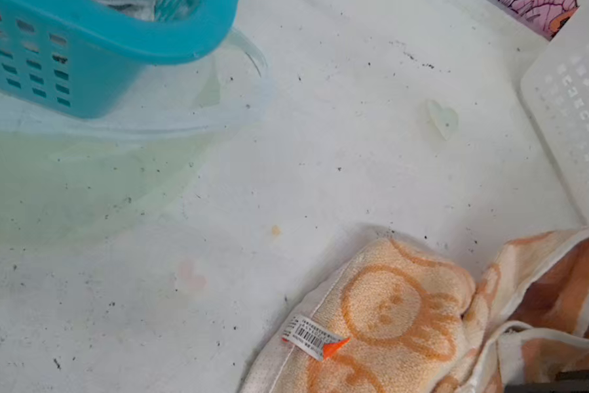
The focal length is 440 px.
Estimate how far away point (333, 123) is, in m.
0.311
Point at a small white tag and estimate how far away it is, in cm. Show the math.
Location: (306, 338)
Edge pixels: (285, 324), (336, 350)
Size in the image = sqrt((336 - 285)^2 + (350 - 324)^2) = 57 px
Real size ≈ 3.1 cm
Distance = focal length * real size / size in the image = 440 * 3.1 / 57 = 23.9 cm
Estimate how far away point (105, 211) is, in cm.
22.3
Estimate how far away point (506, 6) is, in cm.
51.0
